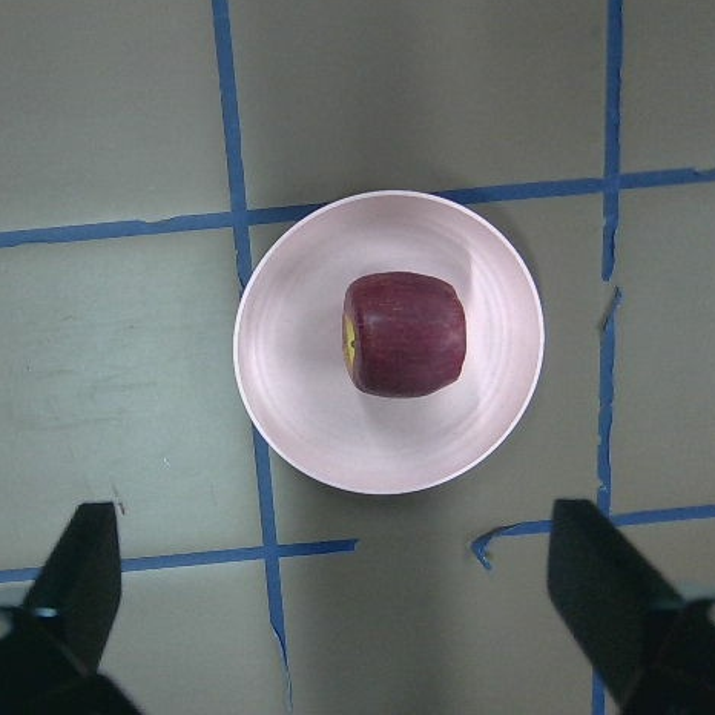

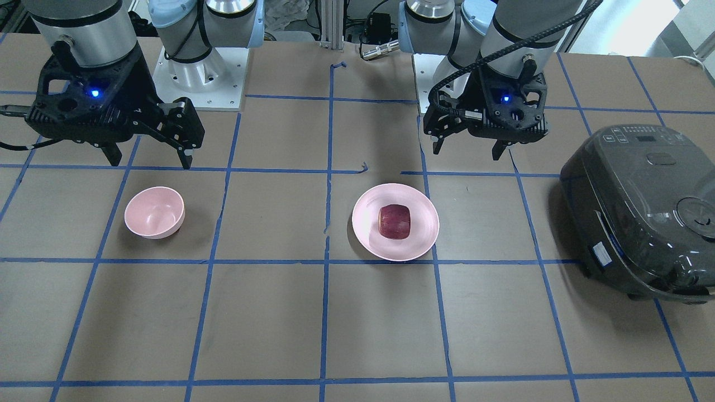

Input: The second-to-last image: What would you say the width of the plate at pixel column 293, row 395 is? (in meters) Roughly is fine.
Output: 0.20m
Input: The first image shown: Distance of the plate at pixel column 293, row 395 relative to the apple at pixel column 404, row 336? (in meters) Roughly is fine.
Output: 0.11m
